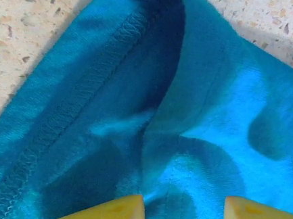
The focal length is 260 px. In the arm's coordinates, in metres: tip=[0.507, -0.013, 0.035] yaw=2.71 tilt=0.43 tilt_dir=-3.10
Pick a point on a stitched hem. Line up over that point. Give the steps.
Stitched hem: pixel (51, 120)
Going straight down, the gripper lands at: (174, 196)
Offset right in the image ≈ -0.040 m
Offset up in the image ≈ 0.033 m
Image right, in the arm's axes = (cos(yaw), sin(yaw)) = (cos(2.71), sin(2.71)) = (-0.908, 0.418)
Image up, in the arm's axes = (-sin(yaw), cos(yaw)) = (-0.418, -0.908)
Move = offset right × image right + offset up × image up = -0.040 × (-0.908, 0.418) + 0.033 × (-0.418, -0.908) = (0.023, -0.047) m
Target = tip + move = (0.507, -0.013) + (0.023, -0.047) = (0.530, -0.060) m
Distance to move = √(0.023² + (-0.047)²) = 0.052 m
Lined up to begin with (within 0.02 m)? 0.052 ≥ 0.02, so no
